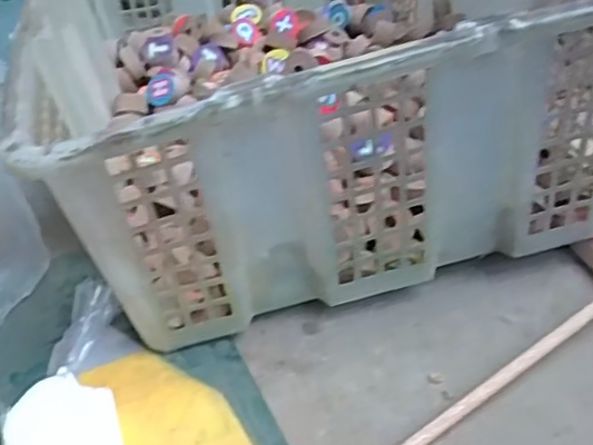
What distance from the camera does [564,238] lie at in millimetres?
445

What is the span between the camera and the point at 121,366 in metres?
0.414

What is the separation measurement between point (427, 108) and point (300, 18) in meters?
0.358

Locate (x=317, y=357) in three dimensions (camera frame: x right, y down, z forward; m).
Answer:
(0.012, 0.081, 0.421)

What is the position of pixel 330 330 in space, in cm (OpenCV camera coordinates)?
(2.1, 6.7, 43.6)

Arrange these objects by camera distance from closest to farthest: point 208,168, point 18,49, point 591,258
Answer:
point 208,168, point 18,49, point 591,258

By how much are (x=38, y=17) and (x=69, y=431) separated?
0.247 metres

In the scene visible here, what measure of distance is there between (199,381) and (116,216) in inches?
4.69

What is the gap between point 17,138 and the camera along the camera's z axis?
316mm

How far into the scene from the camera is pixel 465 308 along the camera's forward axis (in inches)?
17.54

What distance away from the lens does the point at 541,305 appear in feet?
1.455

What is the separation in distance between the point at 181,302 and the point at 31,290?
0.418 ft

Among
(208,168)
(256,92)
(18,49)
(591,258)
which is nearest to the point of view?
(256,92)

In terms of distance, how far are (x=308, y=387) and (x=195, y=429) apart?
6.9 centimetres

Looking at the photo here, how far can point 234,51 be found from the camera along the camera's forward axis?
642 millimetres

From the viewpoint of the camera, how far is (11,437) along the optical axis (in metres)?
0.355

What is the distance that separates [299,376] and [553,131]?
0.195 meters

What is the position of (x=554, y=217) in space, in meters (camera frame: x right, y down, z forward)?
(0.155, -0.003, 0.434)

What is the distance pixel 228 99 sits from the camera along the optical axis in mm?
311

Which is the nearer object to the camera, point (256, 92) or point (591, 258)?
point (256, 92)

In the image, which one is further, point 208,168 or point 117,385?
point 117,385

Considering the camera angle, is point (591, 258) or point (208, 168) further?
point (591, 258)

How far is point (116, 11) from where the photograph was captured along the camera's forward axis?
700 millimetres
